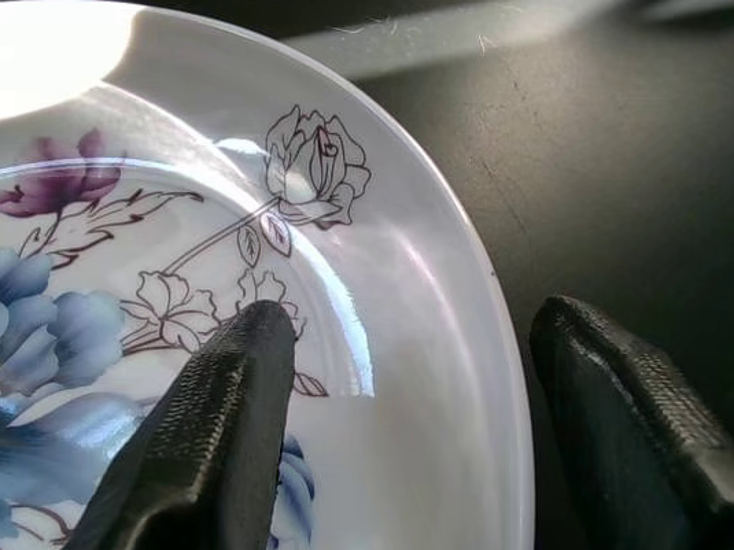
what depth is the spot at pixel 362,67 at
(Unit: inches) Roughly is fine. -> approximately 8 in
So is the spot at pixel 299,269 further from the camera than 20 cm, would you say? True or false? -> false
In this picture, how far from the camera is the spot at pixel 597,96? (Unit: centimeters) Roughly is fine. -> approximately 19 cm
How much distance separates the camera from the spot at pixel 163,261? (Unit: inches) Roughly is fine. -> approximately 5 in
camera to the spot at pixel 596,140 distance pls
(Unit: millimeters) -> approximately 174 mm
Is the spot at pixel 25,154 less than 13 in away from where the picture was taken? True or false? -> true
